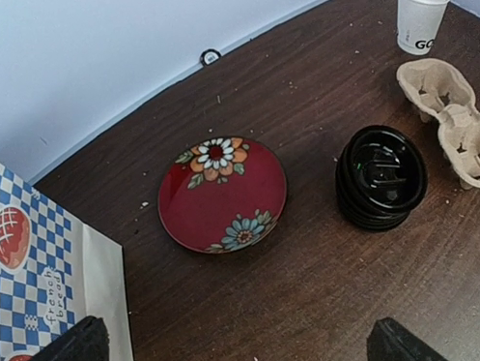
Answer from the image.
For this image, determine the depth of the red floral plate. Answer: It's 39.4 centimetres away.
Report the point-to-point distance between the red floral plate at (223, 191) and the cup at (421, 12). Answer: Around 39.5 centimetres, point to point.
What distance is the cup at (421, 12) from the camera at? Answer: It's roughly 39.4 centimetres from the lens.
